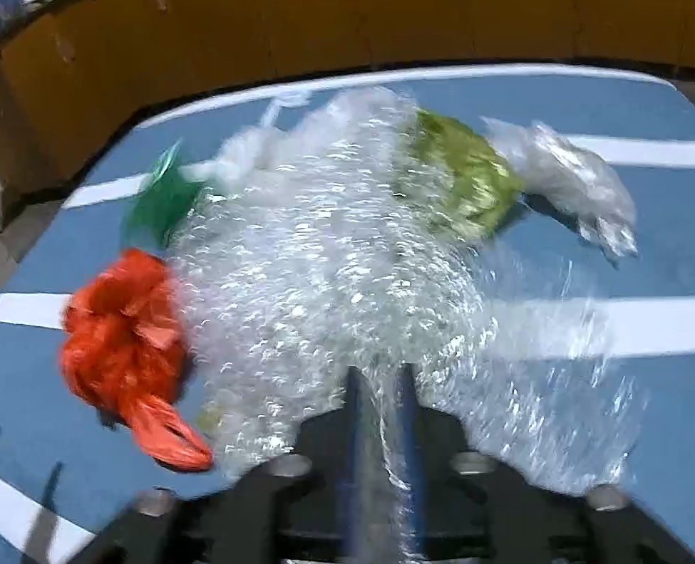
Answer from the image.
Question: More than 3ft between the camera and the spot at (470, 21)? Format: JSON
Answer: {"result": true}

Question: More than 2ft between the camera and the spot at (130, 18)? Format: JSON
Answer: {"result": true}

Question: More than 10ft between the camera and the spot at (420, 55)? Format: JSON
Answer: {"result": false}

